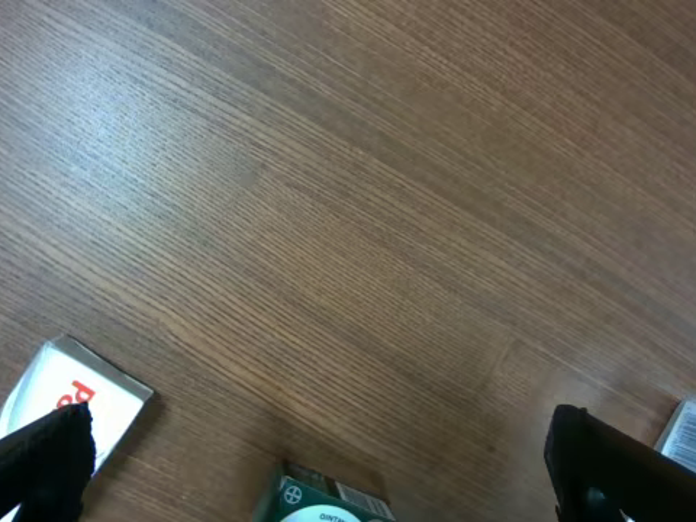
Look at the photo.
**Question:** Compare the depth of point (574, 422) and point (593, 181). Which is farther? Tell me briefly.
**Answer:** Between point (574, 422) and point (593, 181), the greater distance from the camera belongs to point (593, 181).

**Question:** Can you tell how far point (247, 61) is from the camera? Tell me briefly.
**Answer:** Looking through the camera, point (247, 61) is about 9.3 inches away.

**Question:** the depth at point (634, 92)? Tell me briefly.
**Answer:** Looking through the camera, point (634, 92) is about 11.0 inches away.

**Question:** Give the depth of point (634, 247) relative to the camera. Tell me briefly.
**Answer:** In camera coordinates, point (634, 247) has a depth of 10.9 inches.

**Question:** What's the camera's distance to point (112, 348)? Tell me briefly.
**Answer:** From the lens, point (112, 348) is about 8.7 inches away.

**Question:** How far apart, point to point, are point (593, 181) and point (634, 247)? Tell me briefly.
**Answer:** The 3D distance between point (593, 181) and point (634, 247) comes to 1.8 inches.

